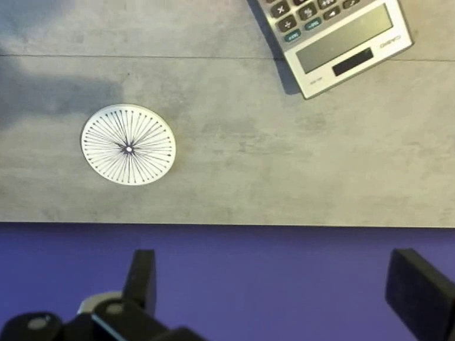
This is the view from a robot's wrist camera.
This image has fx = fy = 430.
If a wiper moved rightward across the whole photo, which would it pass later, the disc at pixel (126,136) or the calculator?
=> The calculator
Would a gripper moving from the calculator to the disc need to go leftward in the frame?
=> Yes
